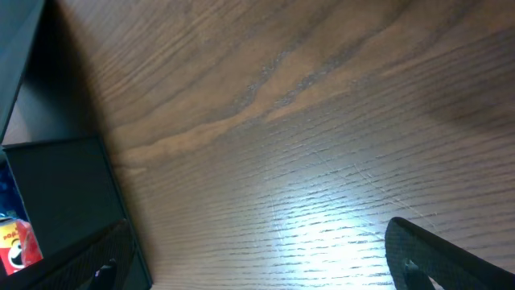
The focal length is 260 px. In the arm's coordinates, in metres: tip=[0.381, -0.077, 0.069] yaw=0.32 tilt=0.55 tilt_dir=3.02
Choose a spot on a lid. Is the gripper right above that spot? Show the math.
Lid: pixel (24, 17)
Going straight down, the gripper lands at: (319, 176)
Gap right in the image ≈ -0.362 m
Gap up in the image ≈ 0.137 m
Image right, in the arm's axes = (cos(yaw), sin(yaw)) = (cos(0.32), sin(0.32)) = (0.949, 0.315)
Image up, in the arm's axes = (-sin(yaw), cos(yaw)) = (-0.315, 0.949)
Move = gap right × image right + gap up × image up = -0.362 × (0.949, 0.315) + 0.137 × (-0.315, 0.949) = (-0.387, 0.016) m
Goal = tip + move = (0.381, -0.077) + (-0.387, 0.016) = (-0.006, -0.061) m
Length of the move = √((-0.387)² + 0.016²) = 0.387 m
Lined up (within 0.02 m)? 0.387 ≥ 0.02, so no
